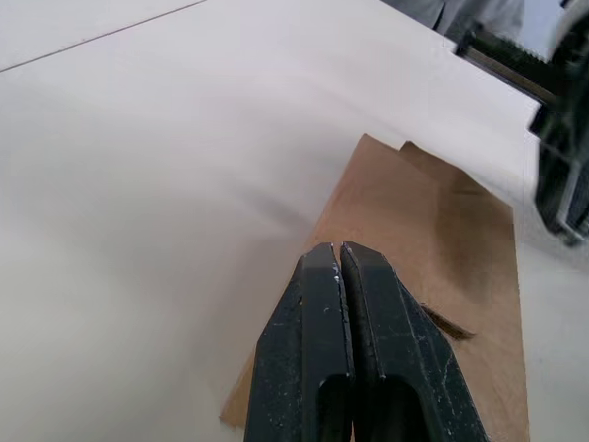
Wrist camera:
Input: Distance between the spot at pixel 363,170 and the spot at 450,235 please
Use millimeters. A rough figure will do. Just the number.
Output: 37
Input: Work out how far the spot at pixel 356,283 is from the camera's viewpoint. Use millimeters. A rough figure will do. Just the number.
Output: 72
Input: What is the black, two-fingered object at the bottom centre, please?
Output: A robot gripper
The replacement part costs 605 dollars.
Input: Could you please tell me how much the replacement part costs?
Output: 605 dollars
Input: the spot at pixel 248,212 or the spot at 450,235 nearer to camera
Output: spot at 450,235
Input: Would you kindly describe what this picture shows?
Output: A black gripper is held over a brown paper item lying on a white tabletop, with another dark, blurry mechanical object at the upper right.
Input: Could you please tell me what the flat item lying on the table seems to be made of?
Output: It seems to be made of brown paper or thin cardboard.
